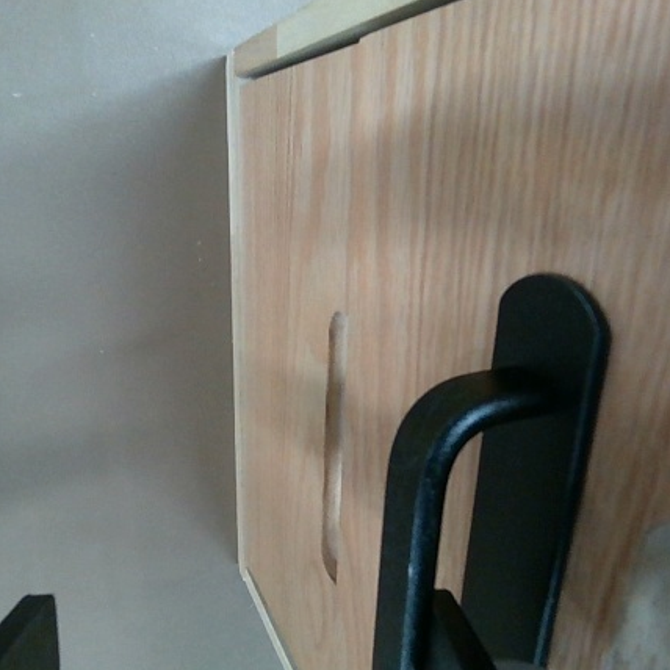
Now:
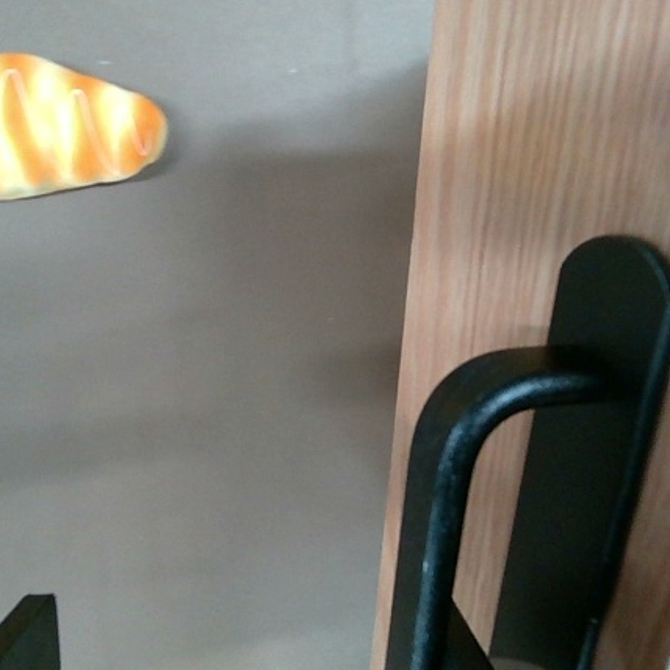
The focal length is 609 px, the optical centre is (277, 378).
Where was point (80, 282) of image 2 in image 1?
out of view
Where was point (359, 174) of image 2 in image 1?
[109, 200]
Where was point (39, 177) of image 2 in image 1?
out of view
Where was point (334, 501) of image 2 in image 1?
[135, 538]
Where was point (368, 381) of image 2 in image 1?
[153, 411]
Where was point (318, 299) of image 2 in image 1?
[84, 332]
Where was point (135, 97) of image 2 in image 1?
out of view
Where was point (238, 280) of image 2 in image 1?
out of view
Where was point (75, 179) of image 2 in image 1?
out of view
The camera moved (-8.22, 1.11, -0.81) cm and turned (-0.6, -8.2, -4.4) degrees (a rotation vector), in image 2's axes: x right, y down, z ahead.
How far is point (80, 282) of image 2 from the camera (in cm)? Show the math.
Match in image 1: out of view, so can't triangulate
Estimated depth ≈ 33.7 cm
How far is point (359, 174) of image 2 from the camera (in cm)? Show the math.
Match in image 1: (109, 200)
Lens distortion: small
Corrected for the turn = (109, 200) rotated by (0.6, 8.2, 4.4) degrees = (213, 189)
Disparity in x = 213 - 359 = -146 px
Pixels from centre = 213 - 277 = -64 px
Depth = (focal length · move right - pixels from centre · move ahead) / disparity = (609 · (-8.22) - (-64) · (-0.81)) / (-146) = (-5005.98 - 51.84) / (-146) = -5057.82 / (-146) = 34.6 cm
